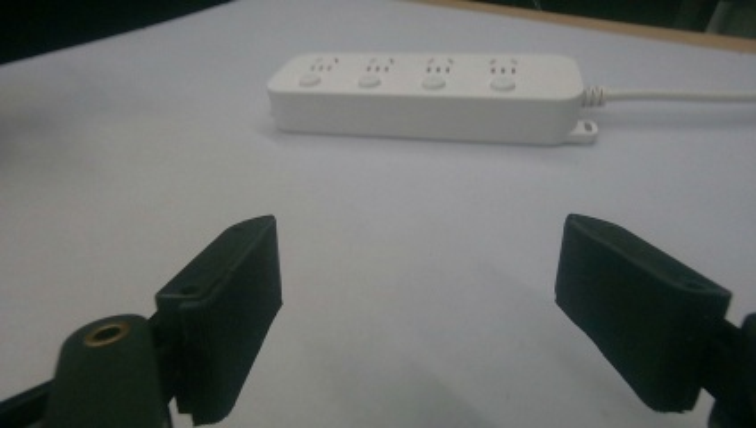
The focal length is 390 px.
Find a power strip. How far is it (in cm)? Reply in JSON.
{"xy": [494, 98], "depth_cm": 22.4}
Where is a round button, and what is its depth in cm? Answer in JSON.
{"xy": [434, 82], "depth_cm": 23.9}
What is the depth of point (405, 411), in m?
0.130
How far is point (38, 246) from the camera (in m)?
0.205
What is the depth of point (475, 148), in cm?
24.2
